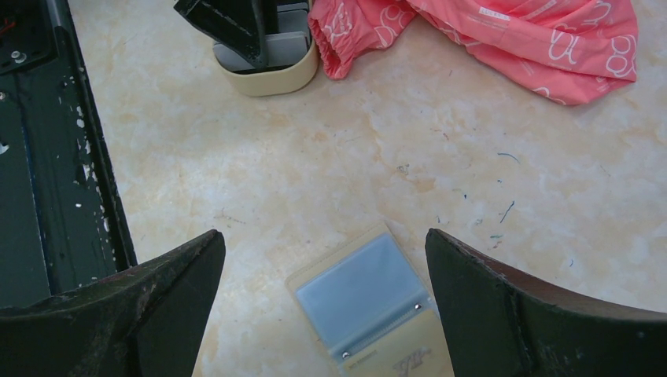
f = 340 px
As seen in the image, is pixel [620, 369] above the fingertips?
Nope.

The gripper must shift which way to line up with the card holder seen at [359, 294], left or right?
Easy: right.

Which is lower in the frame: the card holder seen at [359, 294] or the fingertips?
The card holder seen at [359, 294] is lower in the frame.

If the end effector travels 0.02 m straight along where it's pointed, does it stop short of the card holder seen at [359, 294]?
yep

